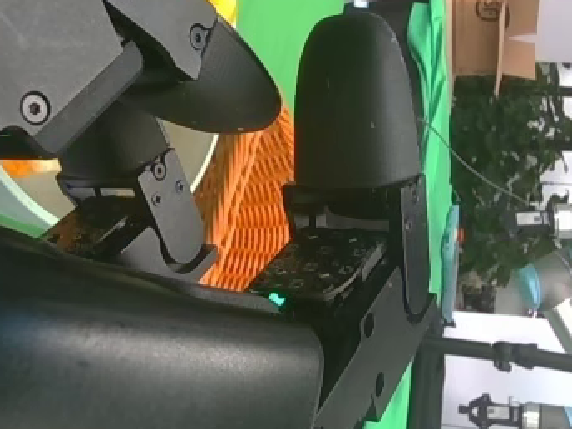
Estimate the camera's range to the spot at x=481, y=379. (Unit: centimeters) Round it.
199 cm.
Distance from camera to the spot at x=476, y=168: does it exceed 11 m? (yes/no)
No.
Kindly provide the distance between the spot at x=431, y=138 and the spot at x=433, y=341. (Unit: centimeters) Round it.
45 cm.
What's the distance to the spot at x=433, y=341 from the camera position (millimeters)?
961 mm.
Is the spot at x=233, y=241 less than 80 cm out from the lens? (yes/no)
Yes.
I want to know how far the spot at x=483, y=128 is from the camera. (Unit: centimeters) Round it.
445 cm.
